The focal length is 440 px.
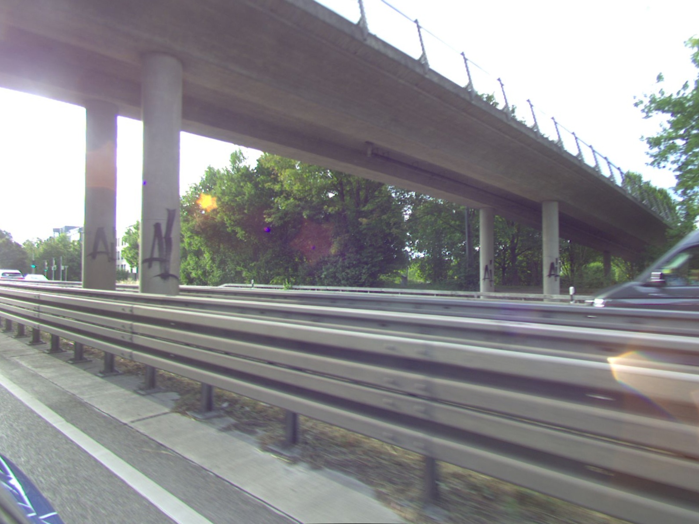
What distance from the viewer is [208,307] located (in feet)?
26.8

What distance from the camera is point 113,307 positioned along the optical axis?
5.32 metres

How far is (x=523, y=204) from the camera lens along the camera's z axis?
19529 mm

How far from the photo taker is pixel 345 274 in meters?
25.1

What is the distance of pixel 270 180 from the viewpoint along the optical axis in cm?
2751

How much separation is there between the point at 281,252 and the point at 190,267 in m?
13.0

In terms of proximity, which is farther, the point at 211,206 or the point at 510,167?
the point at 211,206

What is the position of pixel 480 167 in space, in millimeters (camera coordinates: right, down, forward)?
(4019, -2829, 13235)

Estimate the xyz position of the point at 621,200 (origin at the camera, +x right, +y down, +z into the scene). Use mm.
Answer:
(12156, -2681, 19233)

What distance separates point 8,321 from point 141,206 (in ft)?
22.2

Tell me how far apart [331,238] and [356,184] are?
3453 mm

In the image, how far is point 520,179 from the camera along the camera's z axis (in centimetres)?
1481

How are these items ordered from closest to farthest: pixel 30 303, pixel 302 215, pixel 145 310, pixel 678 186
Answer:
pixel 145 310 < pixel 30 303 < pixel 678 186 < pixel 302 215

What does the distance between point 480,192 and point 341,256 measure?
1026 centimetres

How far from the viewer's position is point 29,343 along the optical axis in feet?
29.0

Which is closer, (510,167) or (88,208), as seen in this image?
(88,208)

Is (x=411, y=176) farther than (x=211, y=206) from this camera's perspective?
No

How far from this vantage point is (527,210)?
69.3 feet

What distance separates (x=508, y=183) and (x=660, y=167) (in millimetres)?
10299

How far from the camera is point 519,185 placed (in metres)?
15.3

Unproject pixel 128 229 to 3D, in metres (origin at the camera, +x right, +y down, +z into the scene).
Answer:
(-34.16, -4.99, 68.19)

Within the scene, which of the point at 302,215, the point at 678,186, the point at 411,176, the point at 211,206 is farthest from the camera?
the point at 211,206

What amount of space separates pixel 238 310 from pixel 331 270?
1835 centimetres
